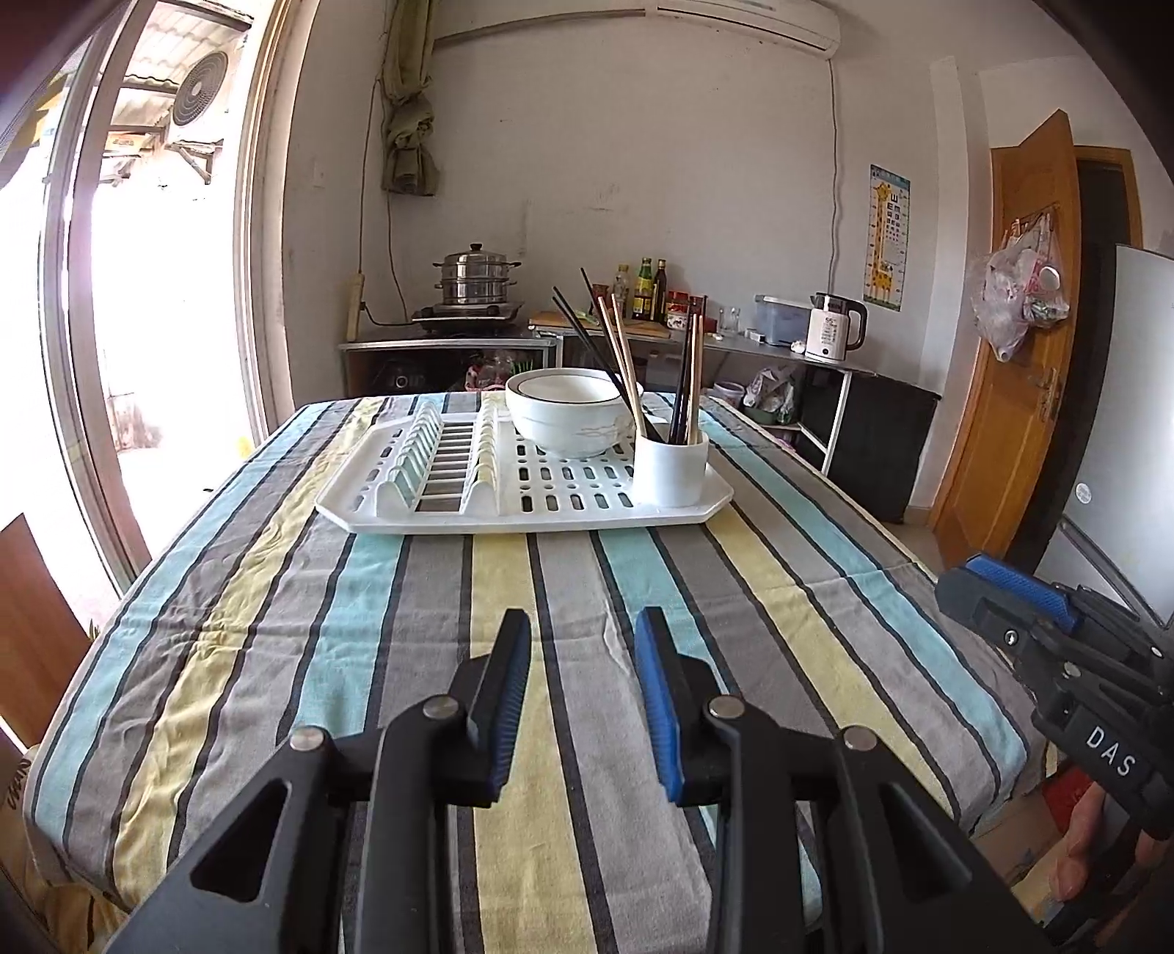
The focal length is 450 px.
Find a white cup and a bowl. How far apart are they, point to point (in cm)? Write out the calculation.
White cup: pixel (670, 472), depth: about 38.5 cm
Bowl: pixel (572, 412), depth: about 43.4 cm
Difference across the image: about 10.5 cm
Depth difference = 43.4 - 38.5 = 4.9 cm
Distance = sqrt(difference across the image^2 + depth difference^2) = sqrt(10.5^2 + 4.9^2) = 11.6 cm
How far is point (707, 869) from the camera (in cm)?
14.3
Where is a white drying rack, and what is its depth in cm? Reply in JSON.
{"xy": [430, 472], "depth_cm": 44.7}
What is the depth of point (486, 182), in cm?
142.3
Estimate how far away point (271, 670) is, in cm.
21.5
